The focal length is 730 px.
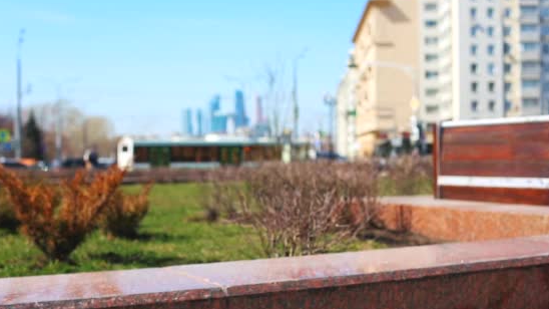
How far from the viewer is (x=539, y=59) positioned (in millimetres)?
74229

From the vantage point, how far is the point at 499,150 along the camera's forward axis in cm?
954

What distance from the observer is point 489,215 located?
8.22m

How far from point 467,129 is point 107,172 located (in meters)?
4.89

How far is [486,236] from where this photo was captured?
818 centimetres

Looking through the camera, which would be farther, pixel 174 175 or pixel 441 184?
pixel 174 175

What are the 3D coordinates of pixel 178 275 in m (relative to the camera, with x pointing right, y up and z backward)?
(-0.49, -0.61, -3.74)

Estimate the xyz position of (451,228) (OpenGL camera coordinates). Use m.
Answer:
(2.16, -0.90, -8.95)

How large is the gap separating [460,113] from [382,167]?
199ft

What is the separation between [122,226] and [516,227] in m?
5.79

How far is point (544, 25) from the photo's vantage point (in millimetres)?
74117

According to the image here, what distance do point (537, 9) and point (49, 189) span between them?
2879 inches

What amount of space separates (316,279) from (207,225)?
9.56 m

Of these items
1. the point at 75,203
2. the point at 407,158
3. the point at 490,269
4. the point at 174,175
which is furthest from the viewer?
the point at 174,175

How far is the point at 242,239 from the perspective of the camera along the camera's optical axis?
1011cm

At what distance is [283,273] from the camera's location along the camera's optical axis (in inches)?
149

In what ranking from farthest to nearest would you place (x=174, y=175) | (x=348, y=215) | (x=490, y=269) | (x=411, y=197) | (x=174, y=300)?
(x=174, y=175)
(x=411, y=197)
(x=348, y=215)
(x=490, y=269)
(x=174, y=300)

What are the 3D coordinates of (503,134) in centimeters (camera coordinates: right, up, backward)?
(296, 25, -944)

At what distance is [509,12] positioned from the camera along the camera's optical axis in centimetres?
7541

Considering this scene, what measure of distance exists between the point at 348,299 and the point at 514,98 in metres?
76.5

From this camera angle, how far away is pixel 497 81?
75390mm

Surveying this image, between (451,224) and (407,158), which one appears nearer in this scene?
(451,224)

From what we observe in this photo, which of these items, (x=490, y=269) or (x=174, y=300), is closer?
(x=174, y=300)
